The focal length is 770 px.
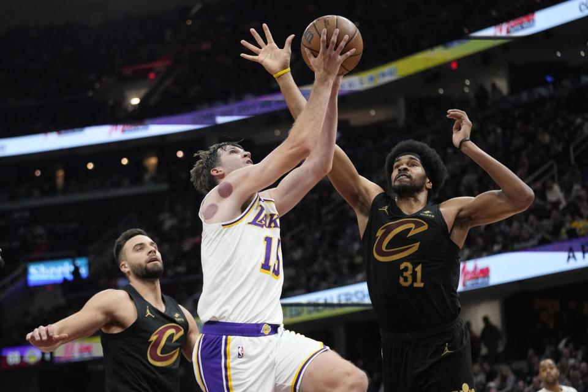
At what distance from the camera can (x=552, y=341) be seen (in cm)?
1639

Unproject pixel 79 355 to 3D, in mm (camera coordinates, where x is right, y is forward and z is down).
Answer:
(-6211, 22219, 4616)

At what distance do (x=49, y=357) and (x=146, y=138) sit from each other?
10.1 m

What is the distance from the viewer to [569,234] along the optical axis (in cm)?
1559

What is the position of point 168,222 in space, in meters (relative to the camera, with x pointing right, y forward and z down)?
(-4.55, 27.91, 0.97)

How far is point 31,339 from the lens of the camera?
4.86 meters

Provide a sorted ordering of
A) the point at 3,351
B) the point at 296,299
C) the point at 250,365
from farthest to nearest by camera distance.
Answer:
the point at 3,351, the point at 296,299, the point at 250,365

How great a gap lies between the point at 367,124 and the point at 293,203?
24427 millimetres

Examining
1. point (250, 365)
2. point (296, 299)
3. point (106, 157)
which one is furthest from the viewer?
point (106, 157)

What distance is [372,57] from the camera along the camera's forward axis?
85.5ft

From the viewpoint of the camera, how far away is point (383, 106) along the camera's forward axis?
28.5 metres

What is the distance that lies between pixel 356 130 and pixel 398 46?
3.65 meters

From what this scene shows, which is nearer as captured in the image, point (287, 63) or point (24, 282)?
point (287, 63)

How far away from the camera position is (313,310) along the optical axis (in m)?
18.8

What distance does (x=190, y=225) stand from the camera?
27.2 metres

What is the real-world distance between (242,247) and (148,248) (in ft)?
6.86

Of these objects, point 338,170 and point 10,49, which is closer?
point 338,170

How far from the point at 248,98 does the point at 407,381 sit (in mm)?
22893

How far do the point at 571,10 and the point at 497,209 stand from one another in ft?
54.6

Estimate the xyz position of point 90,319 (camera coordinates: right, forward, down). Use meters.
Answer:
(-1.47, 5.55, 0.89)

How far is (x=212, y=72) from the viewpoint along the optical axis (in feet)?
99.3

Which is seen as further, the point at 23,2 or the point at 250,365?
the point at 23,2

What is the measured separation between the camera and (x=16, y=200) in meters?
31.5
